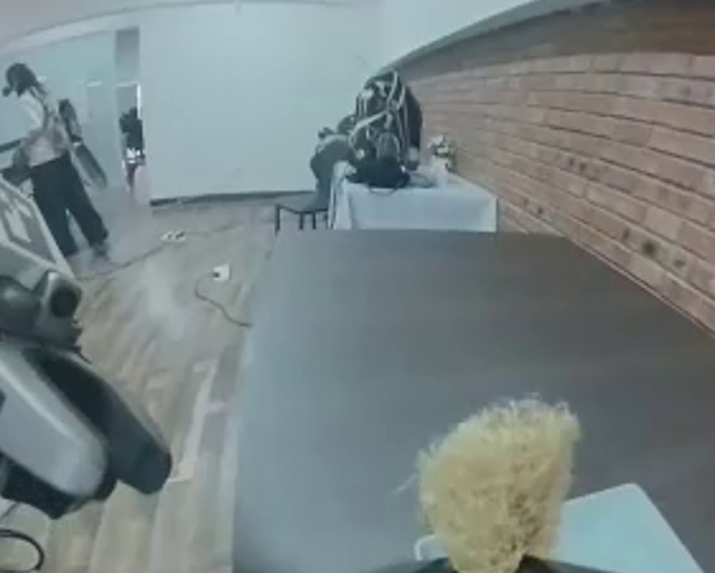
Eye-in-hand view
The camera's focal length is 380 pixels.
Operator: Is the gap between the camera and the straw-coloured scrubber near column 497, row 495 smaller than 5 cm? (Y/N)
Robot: N
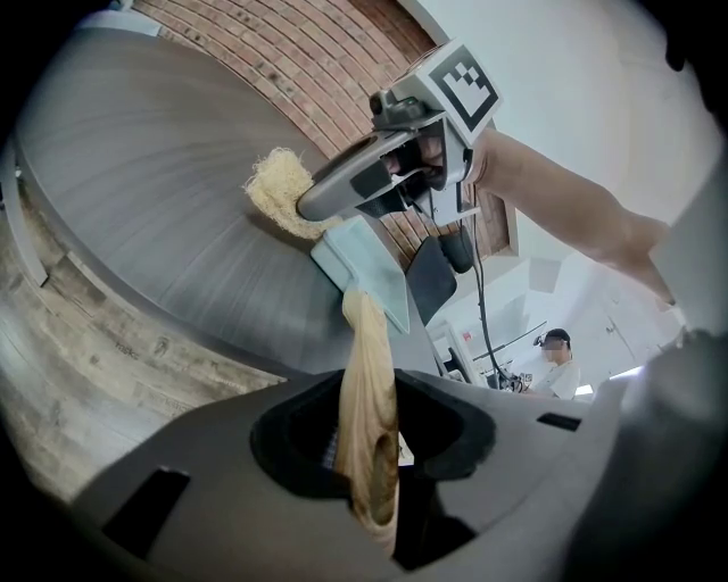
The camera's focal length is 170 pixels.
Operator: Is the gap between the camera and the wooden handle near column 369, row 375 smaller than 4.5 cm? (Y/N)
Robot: N
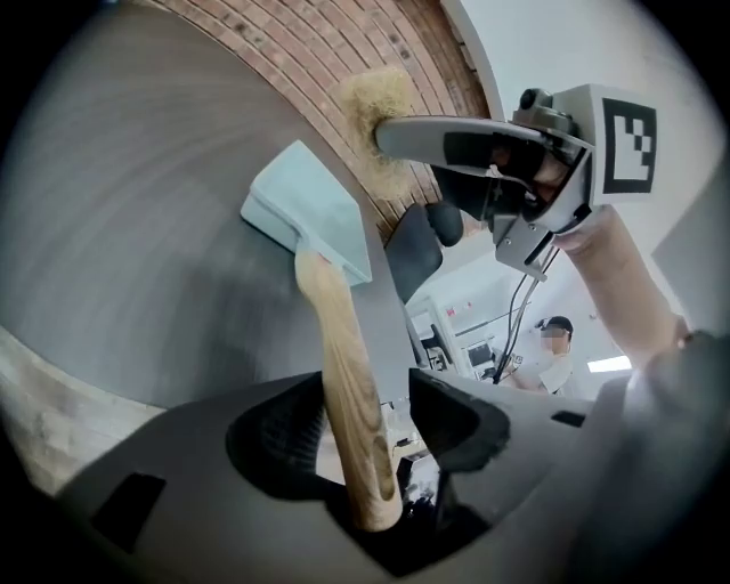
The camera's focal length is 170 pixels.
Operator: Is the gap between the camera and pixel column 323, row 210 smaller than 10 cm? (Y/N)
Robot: N
